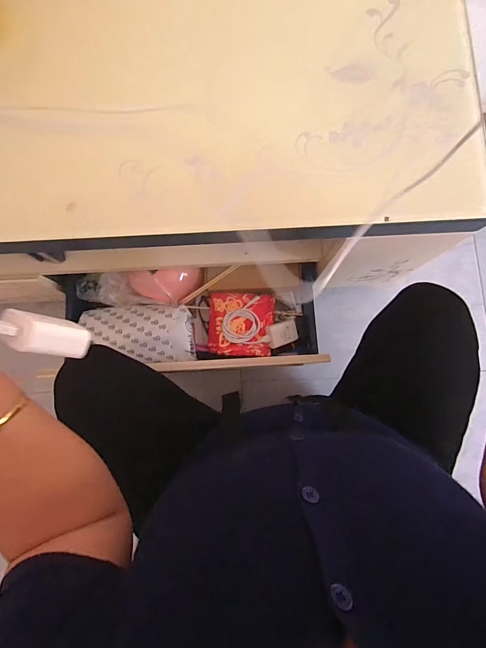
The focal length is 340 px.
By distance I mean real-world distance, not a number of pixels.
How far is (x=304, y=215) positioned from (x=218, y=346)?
29.9 cm

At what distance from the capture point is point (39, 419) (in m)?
0.280

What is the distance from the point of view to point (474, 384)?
19.38 inches

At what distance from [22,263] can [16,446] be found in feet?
1.404

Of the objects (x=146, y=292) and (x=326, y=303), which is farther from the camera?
(x=326, y=303)

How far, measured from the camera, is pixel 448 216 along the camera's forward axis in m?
0.463

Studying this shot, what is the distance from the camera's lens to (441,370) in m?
0.521

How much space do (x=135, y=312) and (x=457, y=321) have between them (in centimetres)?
54.4

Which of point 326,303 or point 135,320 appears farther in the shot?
point 326,303

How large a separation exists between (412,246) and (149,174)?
0.499 meters

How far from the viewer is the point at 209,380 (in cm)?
77.4

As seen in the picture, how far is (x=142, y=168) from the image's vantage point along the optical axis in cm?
45.3

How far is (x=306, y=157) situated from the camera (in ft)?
1.547

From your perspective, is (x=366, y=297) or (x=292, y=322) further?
(x=366, y=297)

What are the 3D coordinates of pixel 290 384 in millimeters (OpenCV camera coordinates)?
(110, 143, 801)

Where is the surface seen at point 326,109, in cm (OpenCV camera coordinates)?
(11.3, -29.2, 46.4)

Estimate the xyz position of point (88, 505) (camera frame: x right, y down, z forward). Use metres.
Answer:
(-0.140, 0.164, 0.309)

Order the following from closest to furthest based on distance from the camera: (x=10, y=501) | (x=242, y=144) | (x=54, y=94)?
(x=10, y=501)
(x=242, y=144)
(x=54, y=94)

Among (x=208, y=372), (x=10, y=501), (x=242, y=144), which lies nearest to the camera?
(x=10, y=501)

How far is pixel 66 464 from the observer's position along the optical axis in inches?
11.72

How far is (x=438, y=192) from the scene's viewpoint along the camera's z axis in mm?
461

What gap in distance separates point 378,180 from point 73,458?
0.500 metres

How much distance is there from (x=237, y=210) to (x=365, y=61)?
0.267 metres
